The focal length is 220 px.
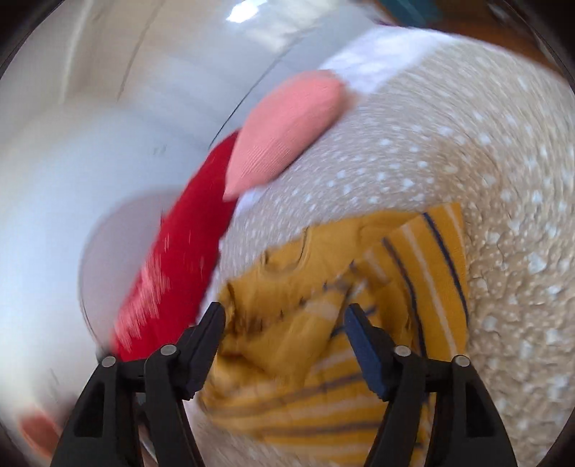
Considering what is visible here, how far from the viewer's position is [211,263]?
0.683 m

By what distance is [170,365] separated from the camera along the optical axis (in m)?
0.068

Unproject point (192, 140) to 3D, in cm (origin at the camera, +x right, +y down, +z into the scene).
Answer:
(-91.2, -109.1, 194.4)

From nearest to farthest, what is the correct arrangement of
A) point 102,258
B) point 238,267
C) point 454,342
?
point 454,342, point 238,267, point 102,258

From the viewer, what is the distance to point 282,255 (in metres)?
0.377

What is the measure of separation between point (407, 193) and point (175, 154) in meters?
2.084

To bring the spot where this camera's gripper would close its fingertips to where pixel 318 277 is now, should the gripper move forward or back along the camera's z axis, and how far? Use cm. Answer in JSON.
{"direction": "forward", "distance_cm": 14.4}

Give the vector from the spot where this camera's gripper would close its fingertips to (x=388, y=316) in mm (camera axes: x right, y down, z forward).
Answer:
(85, 19, 31)

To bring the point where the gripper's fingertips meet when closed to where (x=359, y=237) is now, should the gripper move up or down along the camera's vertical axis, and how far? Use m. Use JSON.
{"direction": "up", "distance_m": 0.049}

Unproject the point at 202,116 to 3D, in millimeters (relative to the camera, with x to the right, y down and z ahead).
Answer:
(-868, -1435, 2007)

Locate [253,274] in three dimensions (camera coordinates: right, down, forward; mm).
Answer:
(-57, 50, 429)

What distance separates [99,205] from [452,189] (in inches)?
72.63

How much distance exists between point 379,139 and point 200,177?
76.6cm

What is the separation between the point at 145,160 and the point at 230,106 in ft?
3.319

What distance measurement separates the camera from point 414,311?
148 millimetres

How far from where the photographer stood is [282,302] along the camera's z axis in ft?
1.035

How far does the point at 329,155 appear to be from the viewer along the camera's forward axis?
433 millimetres

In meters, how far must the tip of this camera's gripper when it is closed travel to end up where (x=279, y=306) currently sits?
0.193

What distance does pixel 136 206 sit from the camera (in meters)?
1.389

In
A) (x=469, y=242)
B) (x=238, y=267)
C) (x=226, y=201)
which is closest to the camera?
(x=469, y=242)

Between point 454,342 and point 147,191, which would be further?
point 147,191

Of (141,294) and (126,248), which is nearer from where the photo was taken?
(141,294)

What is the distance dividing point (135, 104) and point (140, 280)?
1796 mm

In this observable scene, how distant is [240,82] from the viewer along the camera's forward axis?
1634mm

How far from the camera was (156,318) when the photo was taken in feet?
1.822

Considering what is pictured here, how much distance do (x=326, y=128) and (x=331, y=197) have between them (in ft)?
0.726

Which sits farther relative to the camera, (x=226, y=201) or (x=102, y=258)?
(x=102, y=258)
